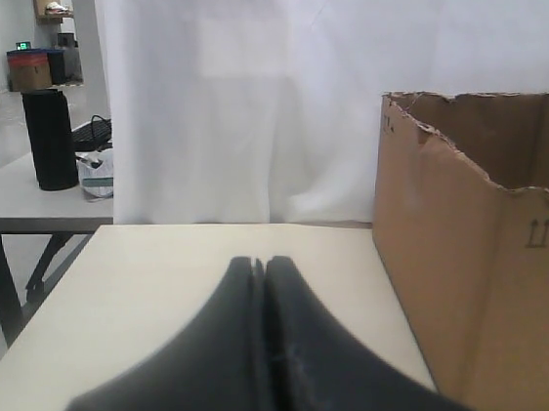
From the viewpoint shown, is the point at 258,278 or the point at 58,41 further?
the point at 58,41

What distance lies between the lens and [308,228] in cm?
70.0

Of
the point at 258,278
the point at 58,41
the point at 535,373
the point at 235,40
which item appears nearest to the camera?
the point at 258,278

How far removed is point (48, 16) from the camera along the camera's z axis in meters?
5.137

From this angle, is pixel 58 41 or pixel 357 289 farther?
pixel 58 41

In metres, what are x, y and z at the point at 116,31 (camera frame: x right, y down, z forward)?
(-0.196, -0.216, 0.591)

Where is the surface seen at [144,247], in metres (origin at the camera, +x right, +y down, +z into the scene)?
(-0.176, 0.056, 0.650)

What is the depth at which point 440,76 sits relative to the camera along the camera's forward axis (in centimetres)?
62.7

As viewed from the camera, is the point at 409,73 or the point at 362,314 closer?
the point at 362,314

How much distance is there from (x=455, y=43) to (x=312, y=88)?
0.188 meters

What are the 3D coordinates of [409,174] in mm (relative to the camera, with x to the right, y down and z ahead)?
(131, -30, 468)

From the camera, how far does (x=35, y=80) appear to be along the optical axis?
5030mm

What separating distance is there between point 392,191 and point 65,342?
370mm

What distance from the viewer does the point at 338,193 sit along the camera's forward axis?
0.696 meters

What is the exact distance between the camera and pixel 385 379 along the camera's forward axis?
6.9 centimetres

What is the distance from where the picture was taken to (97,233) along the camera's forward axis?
0.687 metres

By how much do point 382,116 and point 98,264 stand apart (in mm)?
393

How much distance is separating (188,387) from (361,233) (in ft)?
2.086

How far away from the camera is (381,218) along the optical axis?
1.965 ft

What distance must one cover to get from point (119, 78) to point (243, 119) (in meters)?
0.169

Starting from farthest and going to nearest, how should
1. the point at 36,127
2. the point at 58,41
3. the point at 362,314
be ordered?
1. the point at 58,41
2. the point at 36,127
3. the point at 362,314

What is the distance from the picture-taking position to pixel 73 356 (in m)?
0.455

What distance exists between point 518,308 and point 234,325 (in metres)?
0.303
